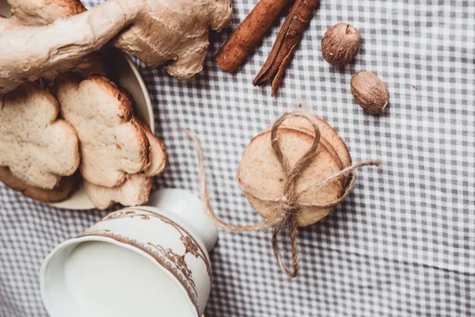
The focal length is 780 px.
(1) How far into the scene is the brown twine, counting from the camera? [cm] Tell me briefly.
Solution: Around 43.4 centimetres.
